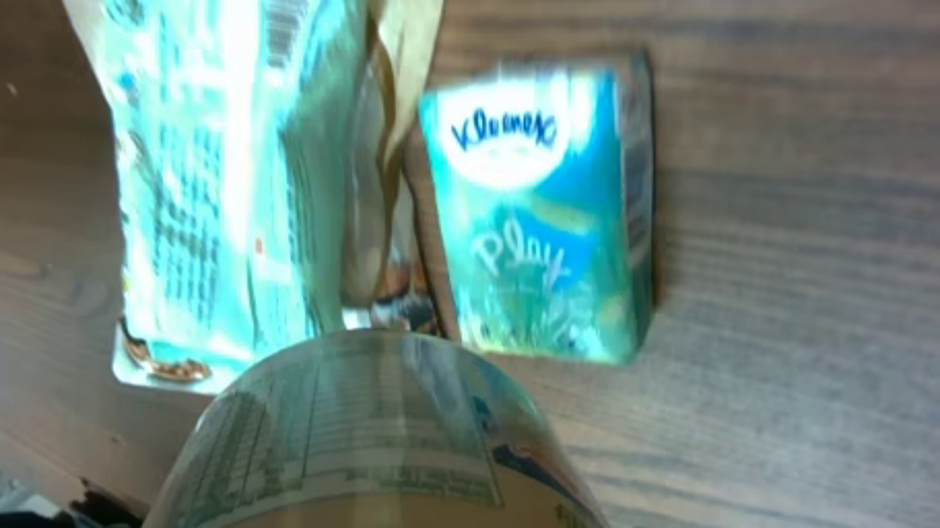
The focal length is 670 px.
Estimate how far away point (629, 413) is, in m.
0.208
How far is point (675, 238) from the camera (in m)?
0.175
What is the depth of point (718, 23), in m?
0.148
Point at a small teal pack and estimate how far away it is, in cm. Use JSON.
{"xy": [536, 133], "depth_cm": 15.6}
